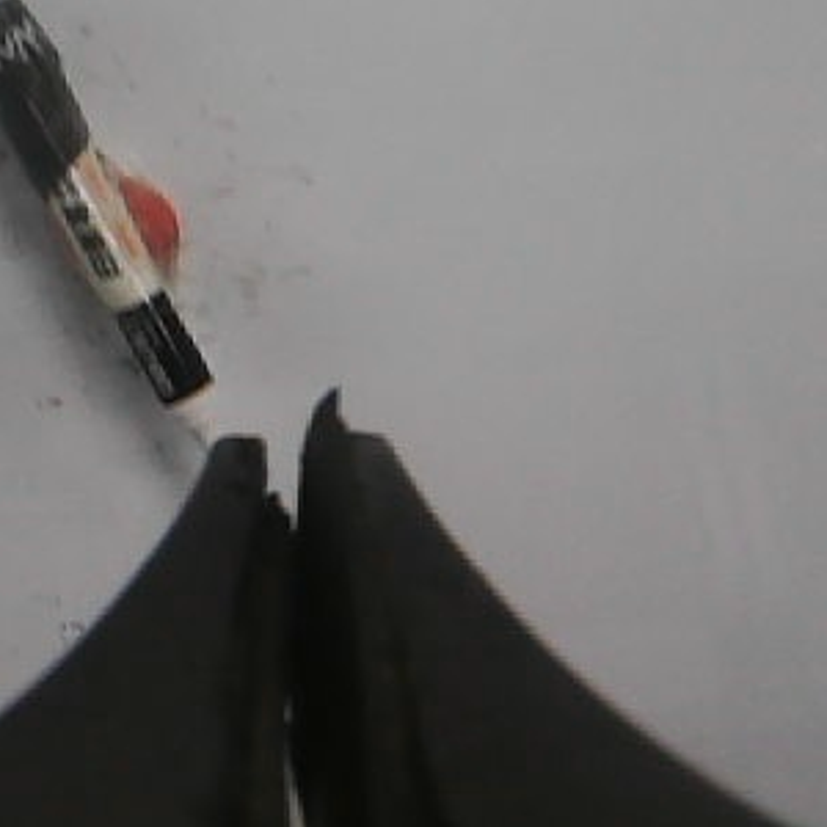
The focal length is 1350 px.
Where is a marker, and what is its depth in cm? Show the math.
Position in the image: (4, 45)
Edges: (66, 240), (126, 206)
Apparent size = √((126 - 66)² + (240 - 206)²) = 69 px
Real size ≈ 1.6 cm
Distance = focal length × real size / apparent size = 1350 × 1.6 / 69 = 31.3 cm
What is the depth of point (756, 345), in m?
0.37
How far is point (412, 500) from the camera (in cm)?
10.9
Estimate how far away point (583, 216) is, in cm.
35.8
